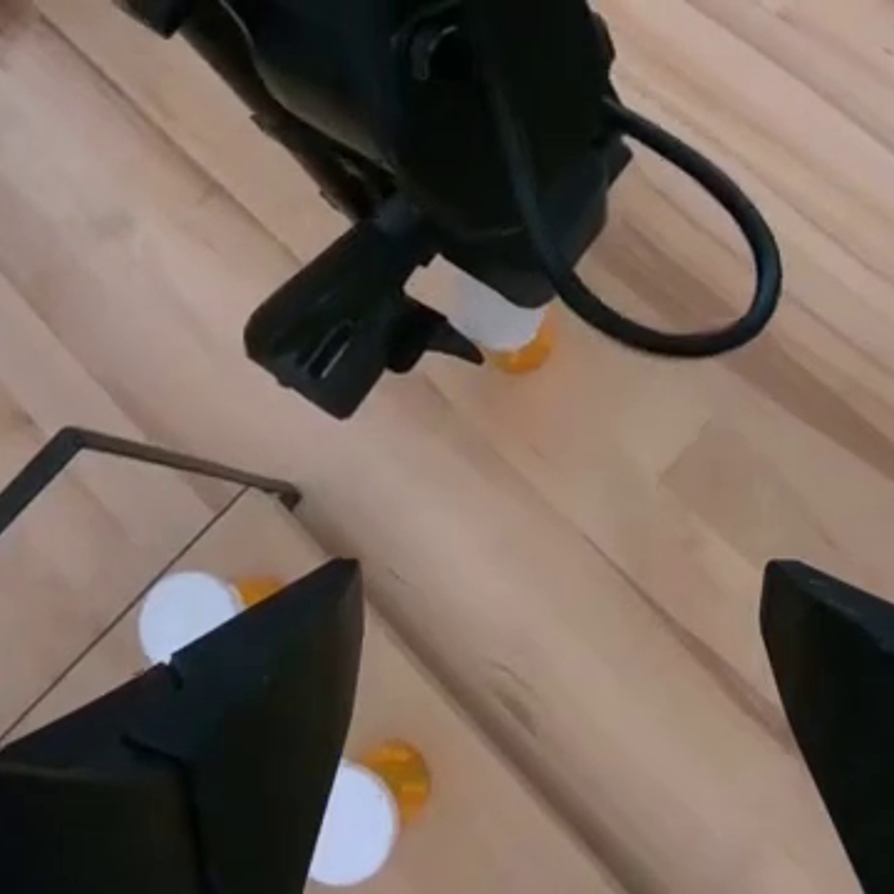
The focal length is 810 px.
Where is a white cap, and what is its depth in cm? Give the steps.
Pixel: (189, 604)
Edges: (139, 637), (221, 581)
Apparent size = sqrt((221 - 139)^2 + (637 - 581)^2) = 99 px
True size: about 4.2 cm
Distance = focal length * true size / apparent size = 810 * 4.2 / 99 = 34.4 cm
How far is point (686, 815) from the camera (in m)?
0.39
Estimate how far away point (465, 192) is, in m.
0.19
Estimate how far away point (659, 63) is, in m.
0.45
